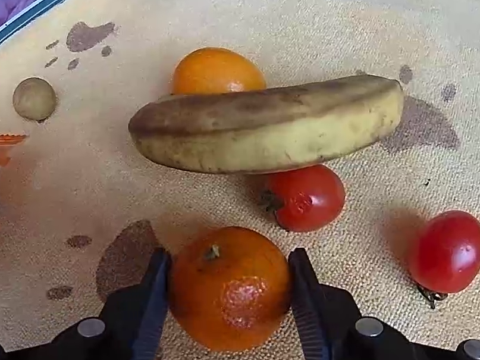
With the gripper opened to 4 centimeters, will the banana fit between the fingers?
Yes
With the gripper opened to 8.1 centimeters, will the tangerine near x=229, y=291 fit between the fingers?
Yes
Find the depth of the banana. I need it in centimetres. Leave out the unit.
10.9
